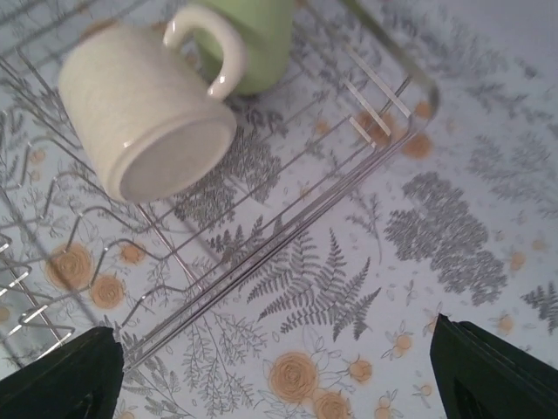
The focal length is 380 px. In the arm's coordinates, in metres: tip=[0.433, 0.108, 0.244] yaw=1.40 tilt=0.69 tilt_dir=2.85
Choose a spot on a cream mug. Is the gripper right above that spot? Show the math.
Cream mug: at (153, 120)
Where the gripper would land: (263, 317)
Error right in the image ~ -0.067 m
Error up in the image ~ 0.114 m
Image right, in the arm's axes = (cos(yaw), sin(yaw)) = (cos(1.40), sin(1.40)) = (0.170, 0.985)
Image up, in the arm's axes = (-sin(yaw), cos(yaw)) = (-0.985, 0.170)
Move = error right * image right + error up * image up = -0.067 * (0.170, 0.985) + 0.114 * (-0.985, 0.170) = (-0.124, -0.047) m
Target = tip + move = (0.433, 0.108) + (-0.124, -0.047) = (0.309, 0.061) m
Length of the move = sqrt((-0.124)**2 + (-0.047)**2) = 0.133 m
Lined up (within 0.02 m)? 0.133 >= 0.02, so no
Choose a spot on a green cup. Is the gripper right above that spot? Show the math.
Green cup: at (260, 17)
Where the gripper would land: (263, 317)
Error right in the image ~ -0.006 m
Error up in the image ~ 0.199 m
Image right, in the arm's axes = (cos(yaw), sin(yaw)) = (cos(1.40), sin(1.40)) = (0.170, 0.985)
Image up, in the arm's axes = (-sin(yaw), cos(yaw)) = (-0.985, 0.170)
Move = error right * image right + error up * image up = -0.006 * (0.170, 0.985) + 0.199 * (-0.985, 0.170) = (-0.197, 0.028) m
Target = tip + move = (0.433, 0.108) + (-0.197, 0.028) = (0.236, 0.136) m
Length of the move = sqrt((-0.197)**2 + 0.028**2) = 0.199 m
Lined up (within 0.02 m)? 0.199 >= 0.02, so no
